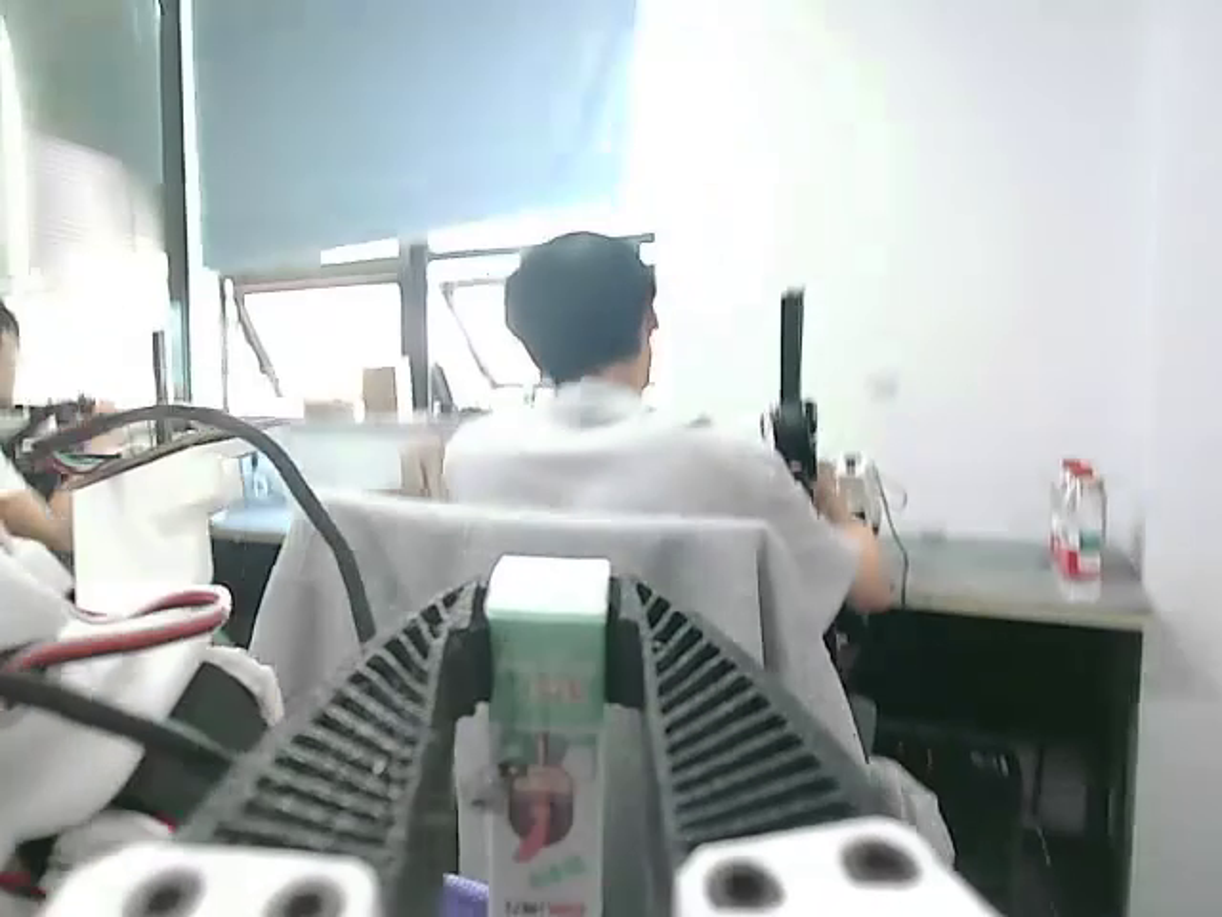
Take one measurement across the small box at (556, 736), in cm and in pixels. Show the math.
True span ≈ 1.6 cm
Opposite edges: (491, 735), (600, 738)
Apparent span = sqrt((600 - 491)^2 + (738 - 735)^2) = 109 px
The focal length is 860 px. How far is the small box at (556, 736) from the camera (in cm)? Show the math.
Depth = focal length * true span / apparent span = 860 * 1.6 / 109 = 12.6 cm
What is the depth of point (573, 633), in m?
0.12
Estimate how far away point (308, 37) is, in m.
2.45
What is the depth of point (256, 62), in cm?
254.9
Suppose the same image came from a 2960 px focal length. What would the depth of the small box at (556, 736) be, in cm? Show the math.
Depth = focal length * true span / apparent span = 2960 * 1.6 / 109 = 43.4 cm
